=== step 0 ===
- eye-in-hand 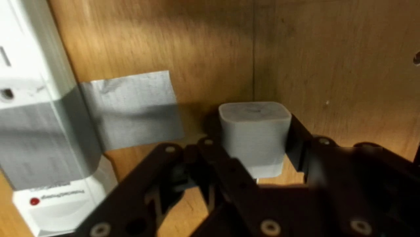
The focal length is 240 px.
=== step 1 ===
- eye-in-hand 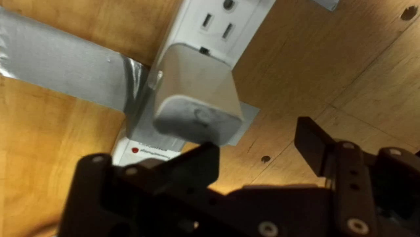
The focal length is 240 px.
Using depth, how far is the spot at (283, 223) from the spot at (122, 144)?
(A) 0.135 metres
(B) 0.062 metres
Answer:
A
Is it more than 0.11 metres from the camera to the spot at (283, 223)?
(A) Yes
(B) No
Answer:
B
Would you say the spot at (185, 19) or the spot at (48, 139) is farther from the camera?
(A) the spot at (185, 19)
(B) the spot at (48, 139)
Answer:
B
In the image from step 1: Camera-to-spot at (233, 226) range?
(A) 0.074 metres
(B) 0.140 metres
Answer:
A
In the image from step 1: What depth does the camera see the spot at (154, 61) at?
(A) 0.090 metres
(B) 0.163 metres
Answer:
B
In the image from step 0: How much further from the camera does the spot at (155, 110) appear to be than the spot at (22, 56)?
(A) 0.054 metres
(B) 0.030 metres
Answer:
A
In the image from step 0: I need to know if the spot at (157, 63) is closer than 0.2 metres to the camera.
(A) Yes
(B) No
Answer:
A
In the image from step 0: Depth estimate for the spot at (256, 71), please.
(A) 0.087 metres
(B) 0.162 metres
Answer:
B
